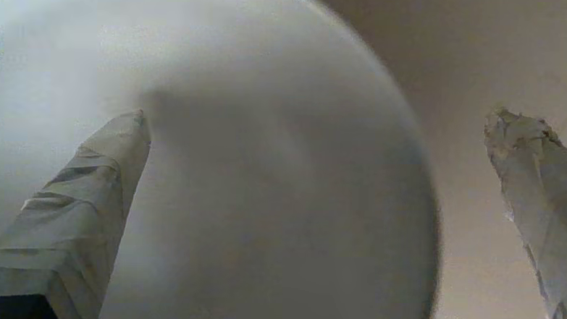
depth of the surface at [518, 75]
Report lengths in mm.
Around 158 millimetres
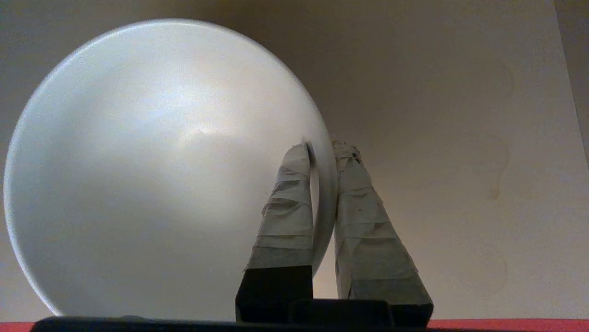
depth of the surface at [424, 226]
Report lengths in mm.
Around 151 millimetres
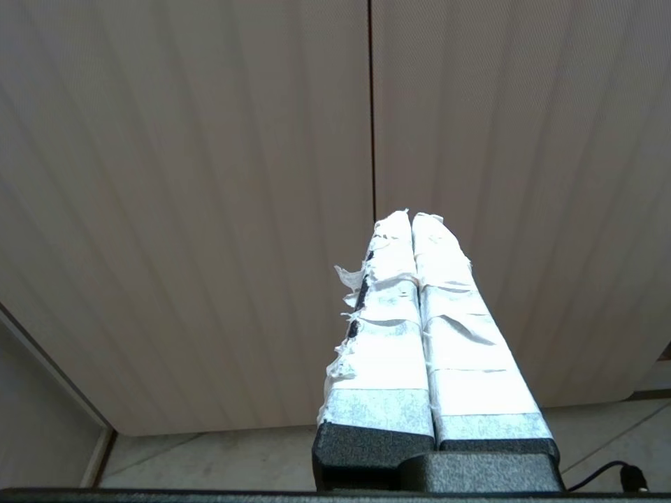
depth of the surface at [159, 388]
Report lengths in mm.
Around 665 millimetres
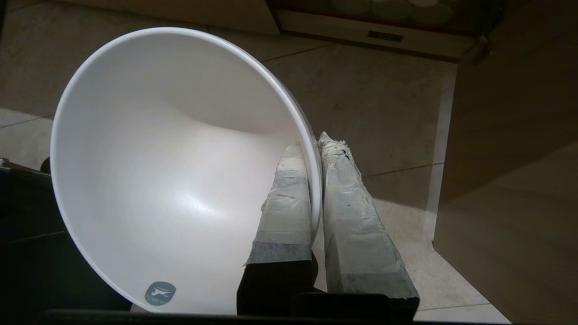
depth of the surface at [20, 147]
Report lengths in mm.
Around 898 millimetres
